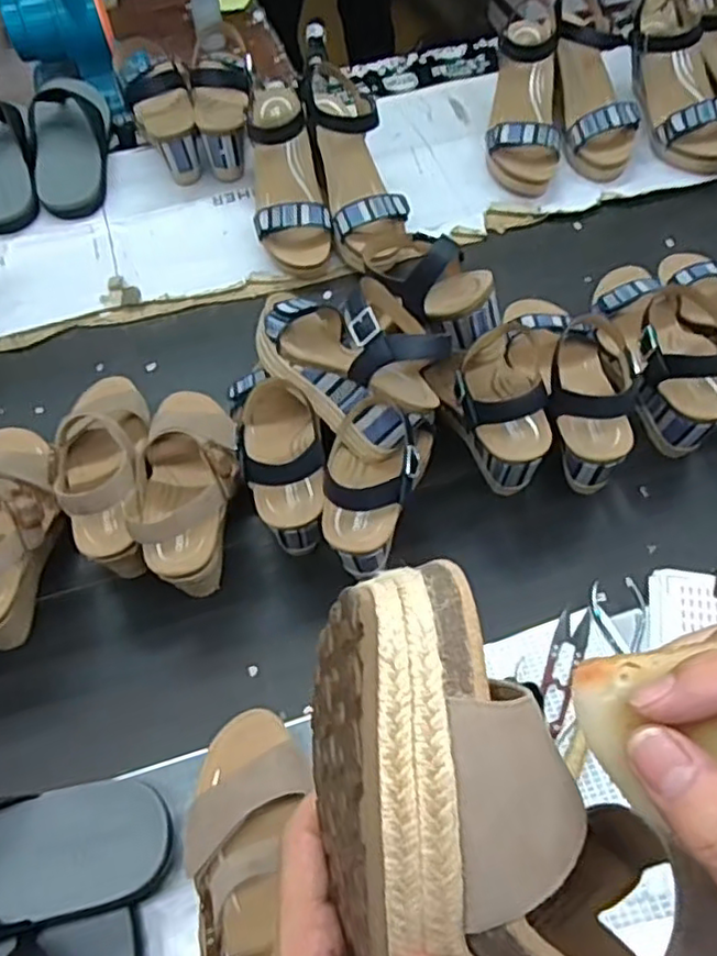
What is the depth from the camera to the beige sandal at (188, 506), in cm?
69.2
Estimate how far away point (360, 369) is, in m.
0.628
